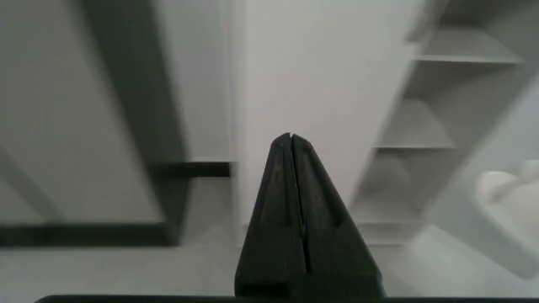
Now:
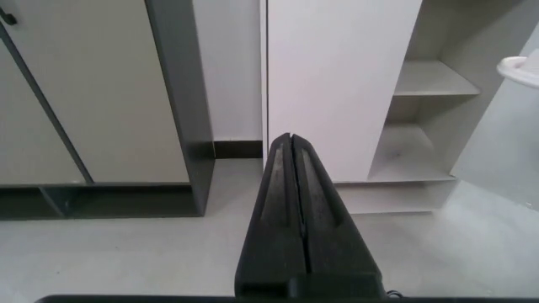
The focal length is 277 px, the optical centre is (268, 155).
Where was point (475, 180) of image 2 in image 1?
[443, 225]
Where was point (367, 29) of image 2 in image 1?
[340, 100]
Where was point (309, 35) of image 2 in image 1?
[280, 104]
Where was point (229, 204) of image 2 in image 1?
[206, 231]
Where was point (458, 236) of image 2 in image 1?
[424, 271]
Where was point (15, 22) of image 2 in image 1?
out of view
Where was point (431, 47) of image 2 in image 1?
[414, 85]
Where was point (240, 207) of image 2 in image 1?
[217, 234]
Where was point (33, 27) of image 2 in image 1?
out of view
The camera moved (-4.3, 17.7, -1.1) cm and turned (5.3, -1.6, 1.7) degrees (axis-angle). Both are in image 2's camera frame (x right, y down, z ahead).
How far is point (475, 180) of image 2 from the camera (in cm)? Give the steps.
In image 1: (443, 225)
Lens distortion: small
Without the rotation = (443, 225) rotated by (-5.3, 1.6, -1.7) degrees = (462, 249)
Shift in y = 249 − 180 = 69 px
Pixels from centre = 249 − 155 = 94 px
Depth = (focal length × move down − pixels from centre × move ahead) ÷ shift = (277 × 17.7 − 94 × (-1.1)) ÷ 69 = (4902.9 − (-103.4)) ÷ 69 = 5006.3 ÷ 69 = 72.6 cm
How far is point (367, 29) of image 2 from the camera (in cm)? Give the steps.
In image 1: (340, 100)
Lens distortion: small
Without the rotation = (340, 100) rotated by (-5.3, 1.6, -1.7) degrees = (346, 124)
Shift in y = 124 − 29 = 95 px
Pixels from centre = 124 − 155 = -31 px
Depth = (focal length × move down − pixels from centre × move ahead) ÷ shift = (277 × 17.7 − (-31) × (-1.1)) ÷ 95 = (4902.9 − 34.1) ÷ 95 = 4868.8 ÷ 95 = 51.3 cm
